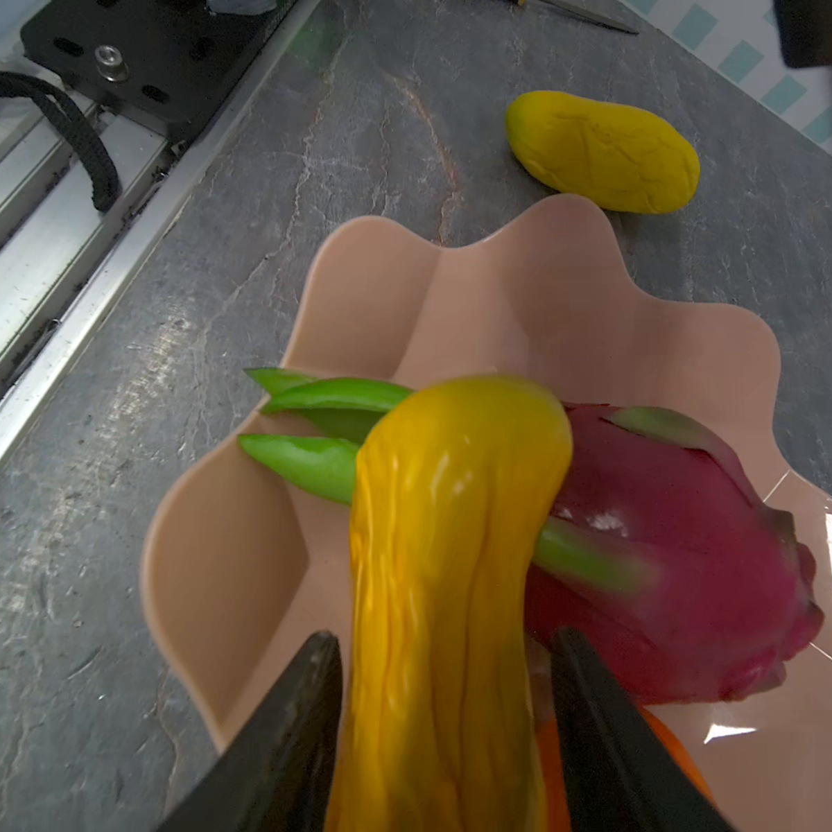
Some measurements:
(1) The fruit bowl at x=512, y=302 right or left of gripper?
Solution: Right
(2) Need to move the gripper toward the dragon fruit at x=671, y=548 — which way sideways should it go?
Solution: Right
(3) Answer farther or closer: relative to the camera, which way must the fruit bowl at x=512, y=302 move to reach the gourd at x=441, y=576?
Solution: Closer
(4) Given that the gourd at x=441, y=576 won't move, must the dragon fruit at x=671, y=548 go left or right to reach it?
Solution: Left
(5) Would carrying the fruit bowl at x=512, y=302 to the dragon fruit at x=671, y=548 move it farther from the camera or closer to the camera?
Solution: Closer
